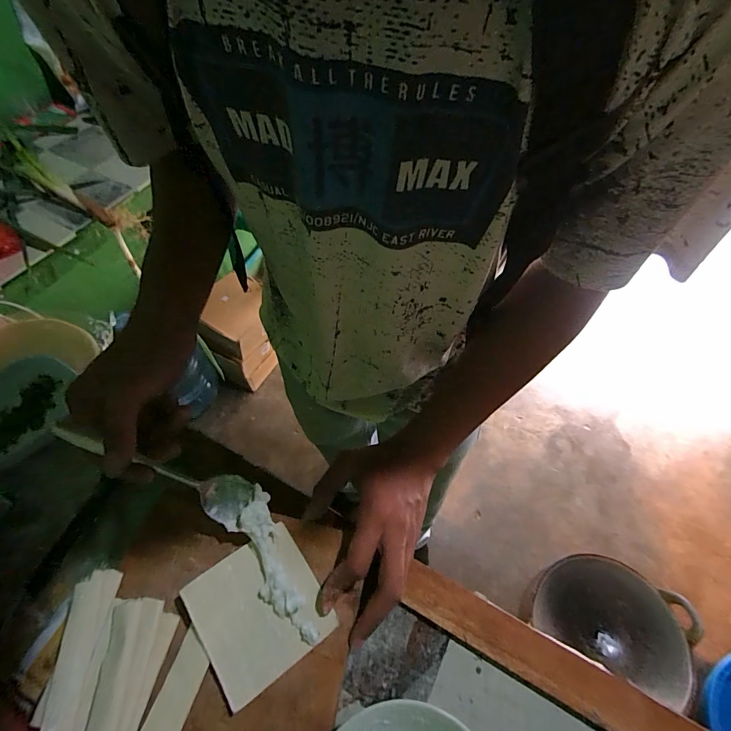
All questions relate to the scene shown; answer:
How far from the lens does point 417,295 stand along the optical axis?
11.61 inches

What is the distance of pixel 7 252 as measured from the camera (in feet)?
1.887

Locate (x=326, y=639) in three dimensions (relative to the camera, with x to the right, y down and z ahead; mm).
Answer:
(-32, 224, 304)

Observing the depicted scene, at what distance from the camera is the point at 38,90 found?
776mm

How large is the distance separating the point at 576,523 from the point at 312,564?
44.74 inches

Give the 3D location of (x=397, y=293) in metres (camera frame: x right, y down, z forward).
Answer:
(0.024, -0.055, 0.280)

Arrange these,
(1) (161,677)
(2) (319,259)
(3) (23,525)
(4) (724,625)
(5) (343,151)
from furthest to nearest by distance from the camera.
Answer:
1. (4) (724,625)
2. (3) (23,525)
3. (1) (161,677)
4. (2) (319,259)
5. (5) (343,151)

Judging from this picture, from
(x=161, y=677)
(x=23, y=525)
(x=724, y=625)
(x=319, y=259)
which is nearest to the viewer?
(x=319, y=259)

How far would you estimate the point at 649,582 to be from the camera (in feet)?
3.408

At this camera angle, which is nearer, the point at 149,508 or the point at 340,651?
the point at 340,651

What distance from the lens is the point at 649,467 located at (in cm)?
125.5

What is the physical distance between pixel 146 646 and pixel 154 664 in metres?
0.017

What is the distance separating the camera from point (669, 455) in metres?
1.275

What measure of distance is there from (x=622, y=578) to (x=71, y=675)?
1.290 metres

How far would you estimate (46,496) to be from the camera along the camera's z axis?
369 mm

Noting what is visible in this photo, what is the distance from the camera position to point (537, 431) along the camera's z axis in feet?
4.276

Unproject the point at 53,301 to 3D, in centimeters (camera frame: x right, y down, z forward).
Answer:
(-53.4, -11.0, 63.6)

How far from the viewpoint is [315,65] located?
16.8 cm

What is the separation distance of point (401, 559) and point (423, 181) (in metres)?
0.288

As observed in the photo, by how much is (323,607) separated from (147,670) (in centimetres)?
14.1

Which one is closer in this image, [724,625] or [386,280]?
[386,280]

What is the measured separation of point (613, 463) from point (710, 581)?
0.392 metres
